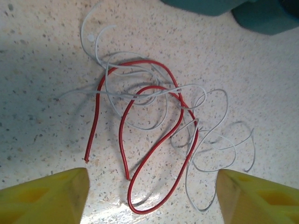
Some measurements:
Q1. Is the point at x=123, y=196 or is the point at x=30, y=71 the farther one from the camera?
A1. The point at x=123, y=196.

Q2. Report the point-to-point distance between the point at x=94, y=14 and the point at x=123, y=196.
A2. About 181 mm.

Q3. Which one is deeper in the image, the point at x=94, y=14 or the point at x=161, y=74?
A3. The point at x=161, y=74.

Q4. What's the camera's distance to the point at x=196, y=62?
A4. About 247 mm.

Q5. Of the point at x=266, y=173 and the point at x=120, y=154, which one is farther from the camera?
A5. The point at x=266, y=173.

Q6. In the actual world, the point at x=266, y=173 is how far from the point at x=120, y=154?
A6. About 269 mm.

